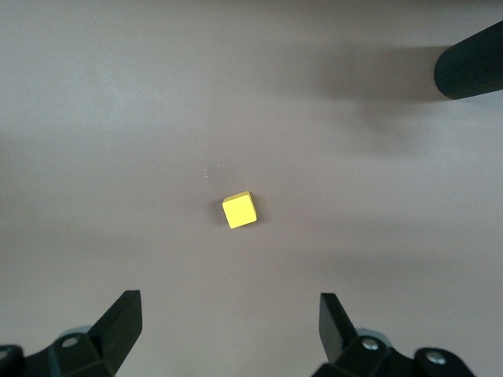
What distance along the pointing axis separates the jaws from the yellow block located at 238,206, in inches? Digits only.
14.6
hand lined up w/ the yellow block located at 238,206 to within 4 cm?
yes
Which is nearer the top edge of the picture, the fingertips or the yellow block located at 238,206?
the yellow block located at 238,206
